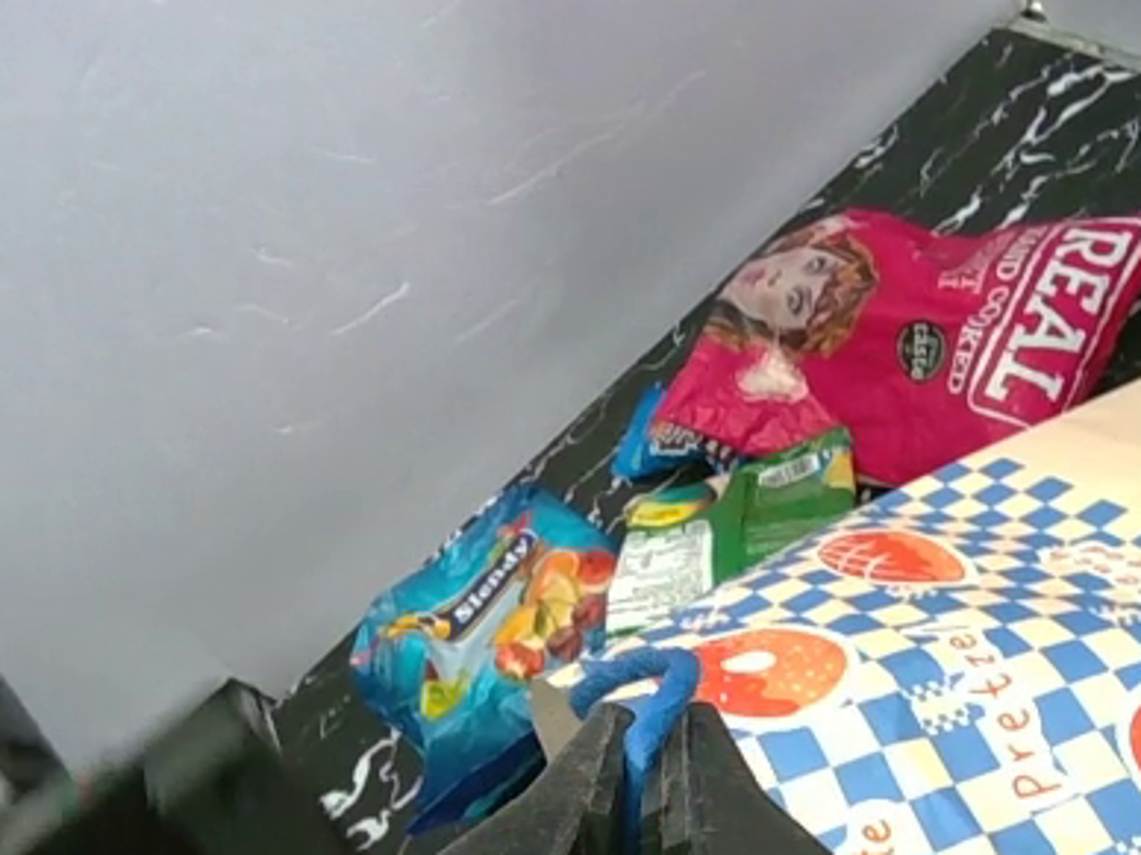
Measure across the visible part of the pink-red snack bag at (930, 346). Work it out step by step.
Physical size ≈ 23.1 cm
Edges: (691, 349), (1112, 345)
Apparent size = sqrt((1112 - 691)^2 + (349 - 345)^2) = 421 px
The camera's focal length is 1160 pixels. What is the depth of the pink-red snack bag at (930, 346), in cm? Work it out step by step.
Distance = focal length * physical size / apparent size = 1160 * 23.1 / 421 = 63.6 cm
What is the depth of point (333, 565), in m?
0.82
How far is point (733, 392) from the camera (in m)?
0.66
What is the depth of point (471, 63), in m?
0.67
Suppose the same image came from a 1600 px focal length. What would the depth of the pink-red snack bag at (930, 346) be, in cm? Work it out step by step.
Distance = focal length * physical size / apparent size = 1600 * 23.1 / 421 = 87.8 cm
